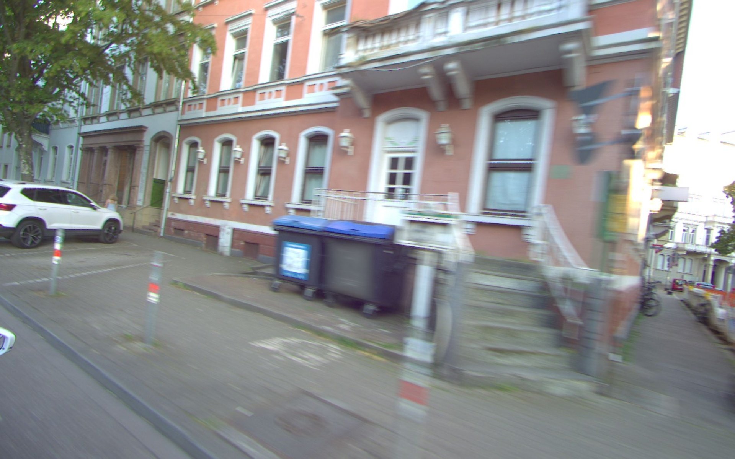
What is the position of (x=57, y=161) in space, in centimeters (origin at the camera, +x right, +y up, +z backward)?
(-2012, 487, -2436)

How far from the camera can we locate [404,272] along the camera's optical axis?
20.8ft

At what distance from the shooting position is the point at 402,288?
254 inches

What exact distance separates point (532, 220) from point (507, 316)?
2673 mm

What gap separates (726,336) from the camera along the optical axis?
35.2ft

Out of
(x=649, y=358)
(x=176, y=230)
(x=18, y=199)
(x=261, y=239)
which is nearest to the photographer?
(x=649, y=358)

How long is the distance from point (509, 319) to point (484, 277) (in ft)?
2.47

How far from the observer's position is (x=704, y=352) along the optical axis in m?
7.96

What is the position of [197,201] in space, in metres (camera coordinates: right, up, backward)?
(-6.63, 1.44, -14.58)

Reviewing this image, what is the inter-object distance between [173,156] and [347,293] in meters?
13.3

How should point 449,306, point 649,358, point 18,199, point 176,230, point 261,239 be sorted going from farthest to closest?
1. point 176,230
2. point 261,239
3. point 18,199
4. point 649,358
5. point 449,306

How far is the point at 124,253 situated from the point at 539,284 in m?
10.2

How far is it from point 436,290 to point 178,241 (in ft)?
42.0

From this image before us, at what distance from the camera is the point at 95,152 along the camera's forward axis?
20.3 m

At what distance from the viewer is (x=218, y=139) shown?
46.0 feet

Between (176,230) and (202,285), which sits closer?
(202,285)

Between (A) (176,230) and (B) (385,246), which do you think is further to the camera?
(A) (176,230)

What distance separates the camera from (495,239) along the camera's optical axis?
7.31 metres

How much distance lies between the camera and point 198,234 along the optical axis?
14.2 meters

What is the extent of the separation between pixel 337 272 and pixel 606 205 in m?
3.83

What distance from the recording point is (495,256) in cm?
689

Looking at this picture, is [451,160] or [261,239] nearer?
[451,160]

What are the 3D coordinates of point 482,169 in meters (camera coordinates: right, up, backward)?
(2.25, 1.35, -7.54)
